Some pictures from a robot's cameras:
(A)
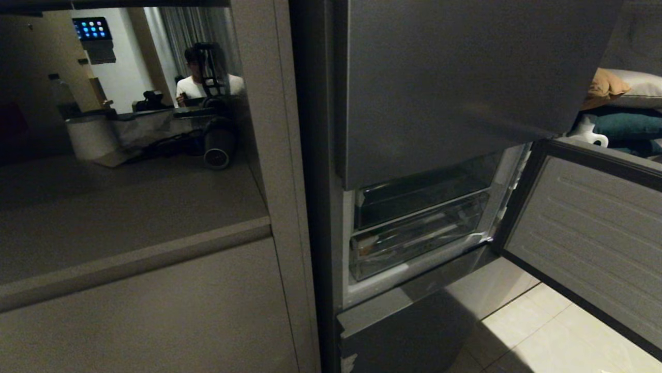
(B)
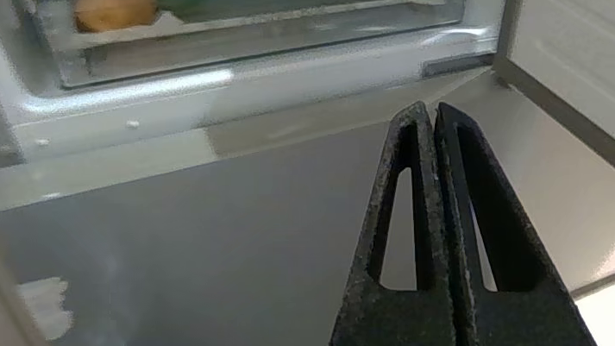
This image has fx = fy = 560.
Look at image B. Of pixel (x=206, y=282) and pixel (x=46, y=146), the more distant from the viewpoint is pixel (x=206, y=282).
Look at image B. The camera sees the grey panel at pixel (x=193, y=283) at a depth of 24 inches.
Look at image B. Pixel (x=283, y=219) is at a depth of 23 inches.
